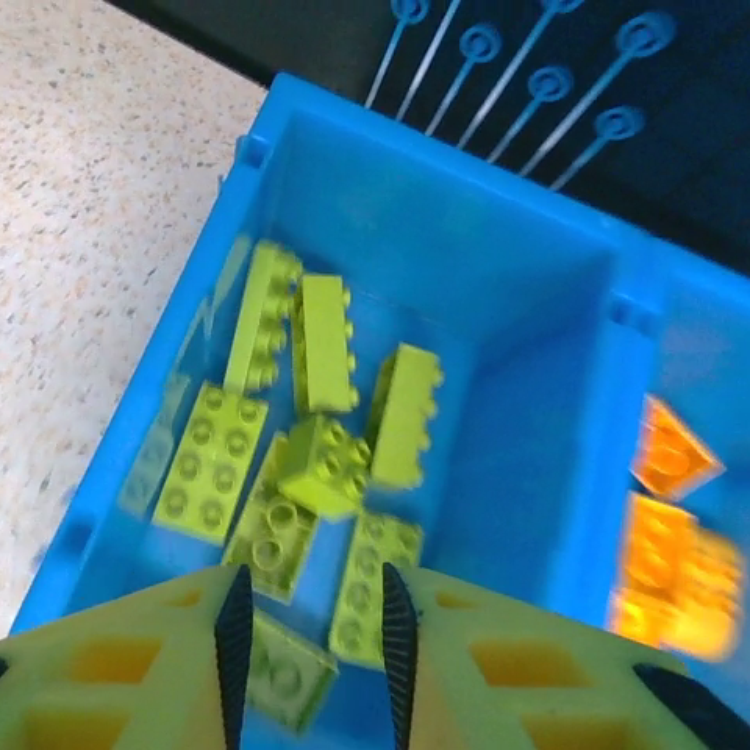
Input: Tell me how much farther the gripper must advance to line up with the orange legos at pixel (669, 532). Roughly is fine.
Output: 16 centimeters
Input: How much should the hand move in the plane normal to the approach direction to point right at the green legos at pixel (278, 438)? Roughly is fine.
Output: Left by 2 centimeters / down by 8 centimeters
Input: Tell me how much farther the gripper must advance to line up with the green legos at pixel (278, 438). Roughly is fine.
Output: 16 centimeters
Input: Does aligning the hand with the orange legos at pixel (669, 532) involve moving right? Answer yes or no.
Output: Yes
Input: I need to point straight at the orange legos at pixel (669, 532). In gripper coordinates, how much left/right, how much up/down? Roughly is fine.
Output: Right by 17 centimeters / down by 13 centimeters
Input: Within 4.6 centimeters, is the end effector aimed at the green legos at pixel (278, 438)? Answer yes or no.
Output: No
